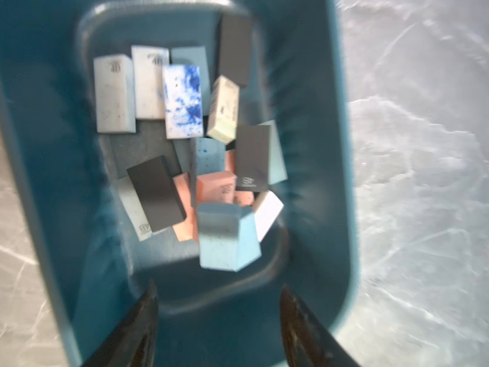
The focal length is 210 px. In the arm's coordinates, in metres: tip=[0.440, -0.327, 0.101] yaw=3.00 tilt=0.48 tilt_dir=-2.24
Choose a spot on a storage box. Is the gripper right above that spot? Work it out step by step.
Storage box: at (44, 159)
Where the gripper would land: (206, 261)
Gap right in the image ≈ -0.078 m
Gap up in the image ≈ 0.060 m
Image right, in the arm's axes = (cos(yaw), sin(yaw)) = (cos(3.00), sin(3.00)) = (-0.990, 0.141)
Image up, in the arm's axes = (-sin(yaw), cos(yaw)) = (-0.141, -0.990)
Move = gap right × image right + gap up × image up = -0.078 × (-0.990, 0.141) + 0.060 × (-0.141, -0.990) = (0.069, -0.070) m
Target = tip + move = (0.440, -0.327) + (0.069, -0.070) = (0.509, -0.397) m
Length of the move = √(0.069² + (-0.070)²) = 0.098 m
Lined up (within 0.02 m)? 0.098 ≥ 0.02, so no
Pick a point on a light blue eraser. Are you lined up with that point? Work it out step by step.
Light blue eraser: at (228, 236)
Where the gripper would land: (206, 261)
Gap right in the image ≈ 0.012 m
Gap up in the image ≈ 0.018 m
Image right, in the arm's axes = (cos(yaw), sin(yaw)) = (cos(3.00), sin(3.00)) = (-0.990, 0.141)
Image up, in the arm's axes = (-sin(yaw), cos(yaw)) = (-0.141, -0.990)
Move = gap right × image right + gap up × image up = 0.012 × (-0.990, 0.141) + 0.018 × (-0.141, -0.990) = (-0.014, -0.016) m
Target = tip + move = (0.440, -0.327) + (-0.014, -0.016) = (0.426, -0.343) m
Length of the move = √((-0.014)² + (-0.016)²) = 0.021 m
Lined up (within 0.02 m)? 0.021 ≥ 0.02, so no
